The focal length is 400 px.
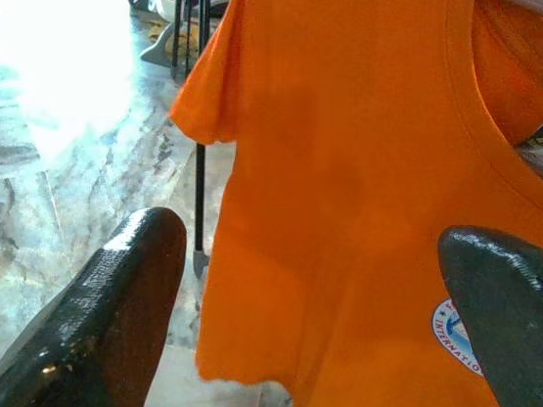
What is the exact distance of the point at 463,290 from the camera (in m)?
0.088

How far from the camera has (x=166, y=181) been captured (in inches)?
40.62

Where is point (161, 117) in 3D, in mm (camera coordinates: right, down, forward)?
(-325, -254, 1191)

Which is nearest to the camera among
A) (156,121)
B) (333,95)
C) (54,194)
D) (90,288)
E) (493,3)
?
(90,288)

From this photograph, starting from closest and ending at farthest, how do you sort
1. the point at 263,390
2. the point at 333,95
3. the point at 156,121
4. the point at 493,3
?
the point at 493,3 → the point at 333,95 → the point at 263,390 → the point at 156,121

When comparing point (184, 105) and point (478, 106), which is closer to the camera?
point (478, 106)

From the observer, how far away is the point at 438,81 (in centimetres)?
21.3

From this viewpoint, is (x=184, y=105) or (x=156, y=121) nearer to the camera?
(x=184, y=105)

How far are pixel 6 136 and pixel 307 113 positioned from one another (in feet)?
3.347

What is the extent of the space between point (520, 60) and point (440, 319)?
19.1cm

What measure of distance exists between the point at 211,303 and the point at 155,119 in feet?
2.765

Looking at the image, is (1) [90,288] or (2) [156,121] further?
(2) [156,121]

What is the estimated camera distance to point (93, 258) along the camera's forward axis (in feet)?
0.244

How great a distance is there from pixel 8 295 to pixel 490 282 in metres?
0.911

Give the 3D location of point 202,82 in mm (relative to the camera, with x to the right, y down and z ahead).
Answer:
(-57, -100, 329)

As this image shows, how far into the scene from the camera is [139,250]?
0.076 meters

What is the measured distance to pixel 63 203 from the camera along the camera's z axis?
0.932 m

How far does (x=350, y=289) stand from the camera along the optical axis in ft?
1.090

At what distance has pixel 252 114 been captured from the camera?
0.309m

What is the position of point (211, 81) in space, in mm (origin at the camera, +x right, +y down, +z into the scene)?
(-48, -99, 323)

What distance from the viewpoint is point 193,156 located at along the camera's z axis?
1.114 metres

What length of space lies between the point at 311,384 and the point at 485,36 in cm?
38.9

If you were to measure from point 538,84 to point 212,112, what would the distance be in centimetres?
23.4
